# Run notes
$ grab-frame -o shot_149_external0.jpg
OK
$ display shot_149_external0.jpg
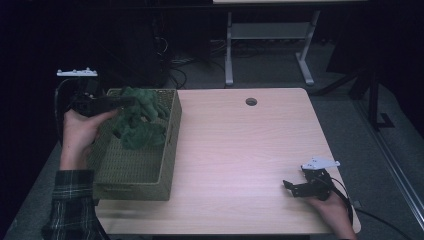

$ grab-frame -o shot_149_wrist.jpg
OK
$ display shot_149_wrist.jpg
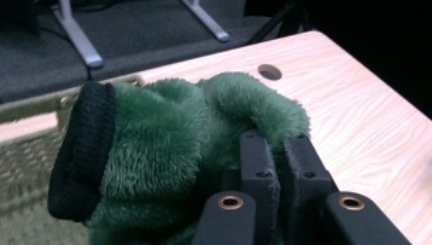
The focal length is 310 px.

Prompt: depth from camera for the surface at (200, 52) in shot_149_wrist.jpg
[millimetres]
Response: 1691 mm

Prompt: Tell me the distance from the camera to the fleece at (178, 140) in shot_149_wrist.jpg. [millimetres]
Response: 105 mm

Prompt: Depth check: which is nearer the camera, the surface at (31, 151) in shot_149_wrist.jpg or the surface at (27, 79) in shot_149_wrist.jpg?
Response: the surface at (31, 151) in shot_149_wrist.jpg

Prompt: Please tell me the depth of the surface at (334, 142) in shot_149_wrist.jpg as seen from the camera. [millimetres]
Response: 507 mm

